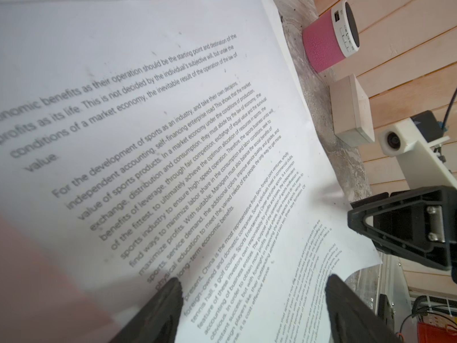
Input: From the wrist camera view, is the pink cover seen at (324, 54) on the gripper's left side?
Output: No.
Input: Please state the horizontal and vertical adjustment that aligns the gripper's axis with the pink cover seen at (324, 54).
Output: The in-plane displacement from the gripper axis to the pink cover seen at (324, 54) amounts to 10.2 cm right and 11.1 cm up.
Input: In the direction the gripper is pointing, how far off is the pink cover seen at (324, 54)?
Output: The pink cover seen at (324, 54) is 24.4 cm ahead.
